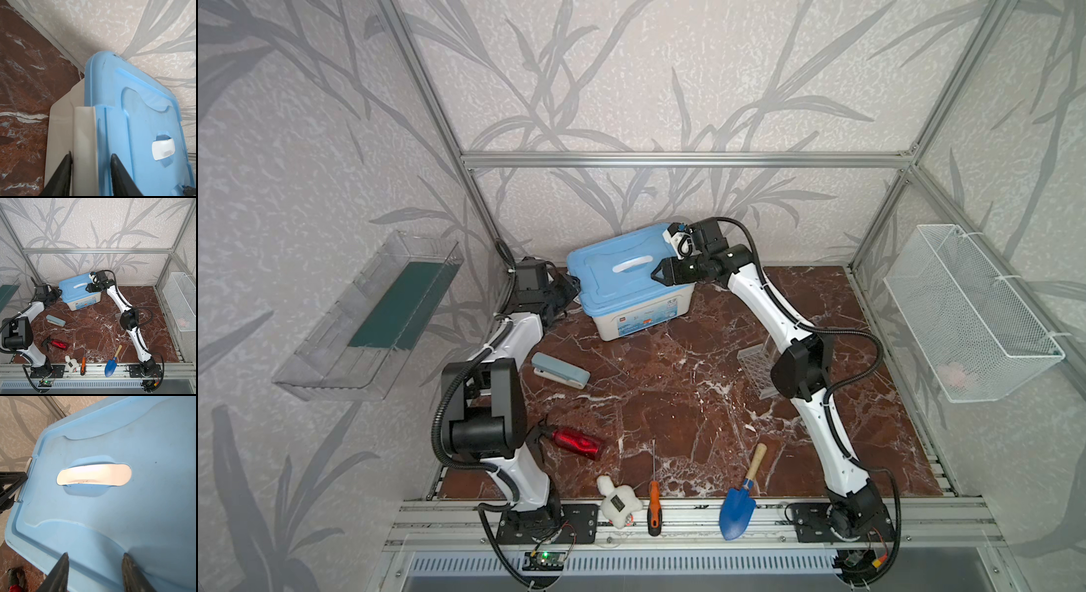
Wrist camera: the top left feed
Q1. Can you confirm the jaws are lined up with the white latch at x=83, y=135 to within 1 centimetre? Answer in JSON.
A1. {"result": false}

